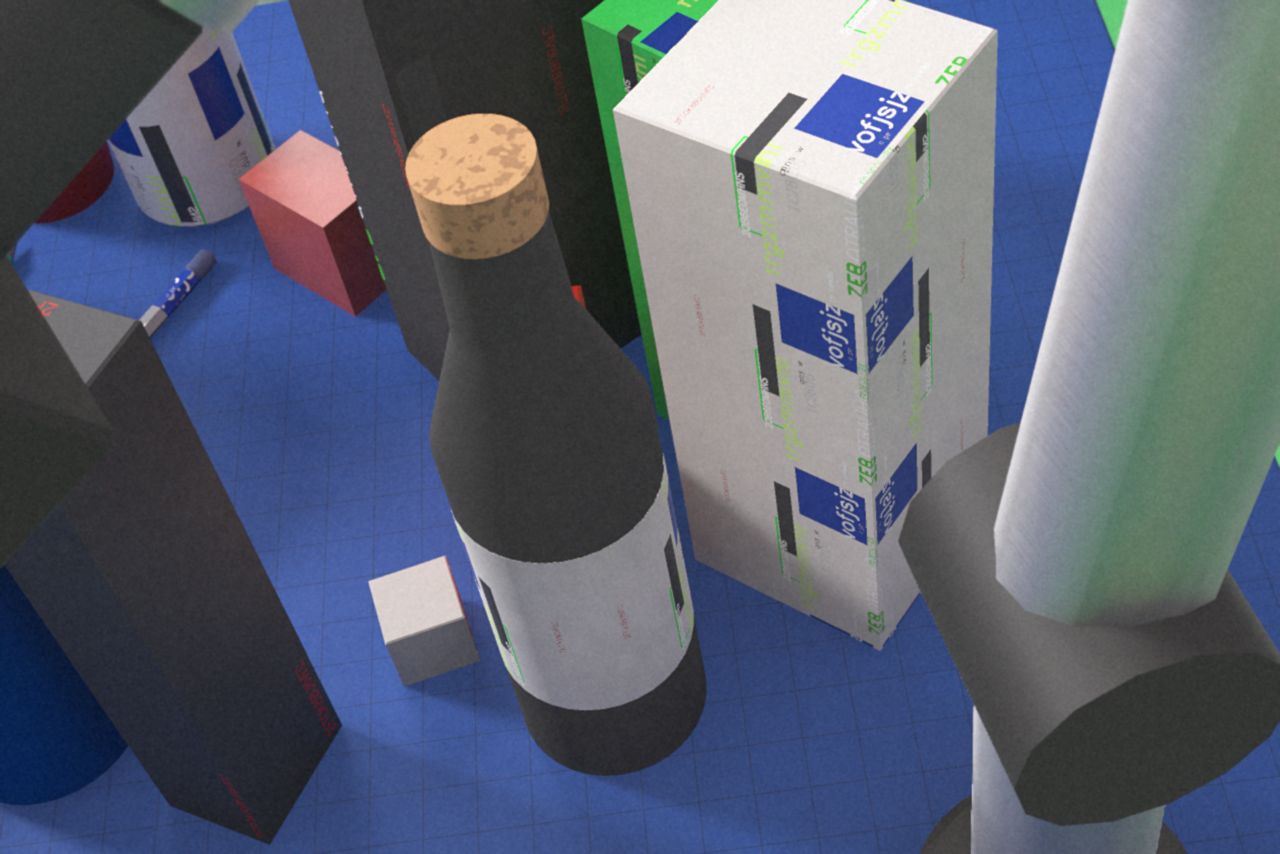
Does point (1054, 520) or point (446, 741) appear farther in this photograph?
point (446, 741)

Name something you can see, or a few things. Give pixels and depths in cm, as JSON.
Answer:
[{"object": "box", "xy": [173, 599], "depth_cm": 48.9}]

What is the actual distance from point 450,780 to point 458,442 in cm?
15.6

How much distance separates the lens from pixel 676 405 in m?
0.553

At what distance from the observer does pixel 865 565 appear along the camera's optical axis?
1.816 ft

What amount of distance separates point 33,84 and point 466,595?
0.396 meters

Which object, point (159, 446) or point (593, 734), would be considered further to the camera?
point (593, 734)

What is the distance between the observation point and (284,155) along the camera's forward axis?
70.5 centimetres

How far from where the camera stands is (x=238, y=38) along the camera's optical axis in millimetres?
837

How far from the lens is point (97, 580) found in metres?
0.462

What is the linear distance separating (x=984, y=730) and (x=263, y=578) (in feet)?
0.726

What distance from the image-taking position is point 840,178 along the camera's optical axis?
439 mm

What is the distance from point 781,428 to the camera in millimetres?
527

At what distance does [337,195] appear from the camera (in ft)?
2.252

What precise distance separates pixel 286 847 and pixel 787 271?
0.808 feet

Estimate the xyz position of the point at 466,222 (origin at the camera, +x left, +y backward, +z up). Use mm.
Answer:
(39, -408, 46)

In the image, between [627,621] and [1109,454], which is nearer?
[1109,454]

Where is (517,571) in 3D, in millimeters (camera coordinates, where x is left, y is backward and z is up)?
(33, -489, -39)
